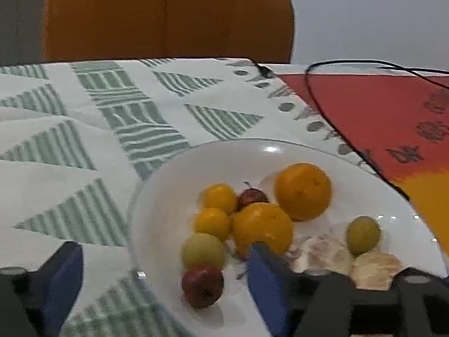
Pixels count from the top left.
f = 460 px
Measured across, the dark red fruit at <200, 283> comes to 2.3 centimeters.
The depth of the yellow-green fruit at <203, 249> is 26.2 centimeters.
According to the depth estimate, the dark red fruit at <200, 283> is 23.8 centimeters from the camera.
